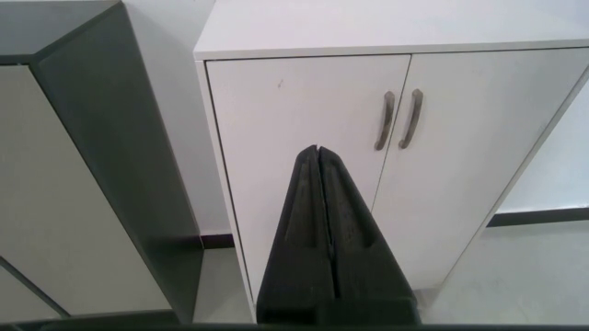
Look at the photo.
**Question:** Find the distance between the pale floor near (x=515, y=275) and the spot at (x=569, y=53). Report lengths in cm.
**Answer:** Around 82.6 cm, point to point.

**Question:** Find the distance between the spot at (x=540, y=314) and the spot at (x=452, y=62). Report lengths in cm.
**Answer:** It's about 90.0 cm.

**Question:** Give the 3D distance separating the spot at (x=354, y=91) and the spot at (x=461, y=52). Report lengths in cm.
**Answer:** About 13.2 cm.

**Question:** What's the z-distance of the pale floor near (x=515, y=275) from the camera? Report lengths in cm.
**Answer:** The pale floor near (x=515, y=275) sits about 94.2 cm away.

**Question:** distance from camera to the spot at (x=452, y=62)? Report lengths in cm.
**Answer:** 36.6 cm or so.

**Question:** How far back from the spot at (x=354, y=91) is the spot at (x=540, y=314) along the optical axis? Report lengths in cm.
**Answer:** 48.0 cm more distance.

